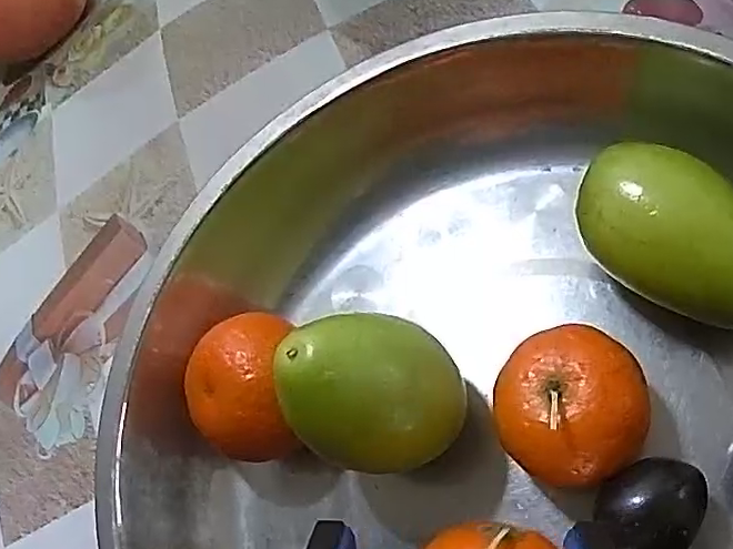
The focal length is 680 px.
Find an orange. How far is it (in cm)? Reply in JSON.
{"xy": [570, 397], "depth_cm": 14.2}
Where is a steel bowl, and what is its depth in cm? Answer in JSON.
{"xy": [415, 192], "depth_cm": 19.1}
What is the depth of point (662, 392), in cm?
16.5
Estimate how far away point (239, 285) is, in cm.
18.8
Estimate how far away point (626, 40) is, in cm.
15.6
